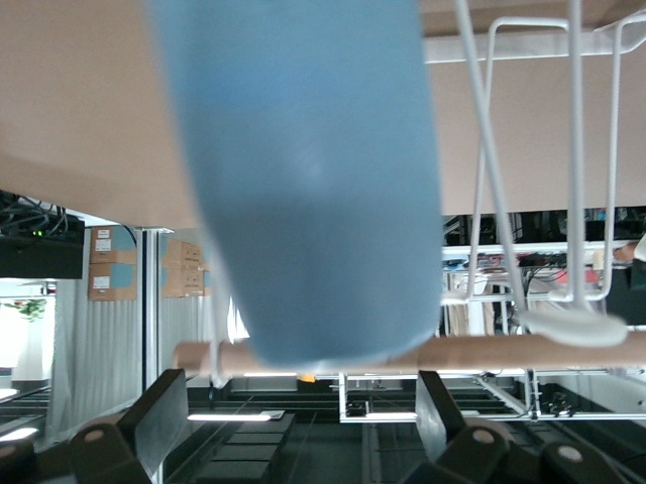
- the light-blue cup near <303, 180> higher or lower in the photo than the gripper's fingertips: higher
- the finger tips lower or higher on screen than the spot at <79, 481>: higher
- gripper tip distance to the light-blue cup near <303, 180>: 4.0 in
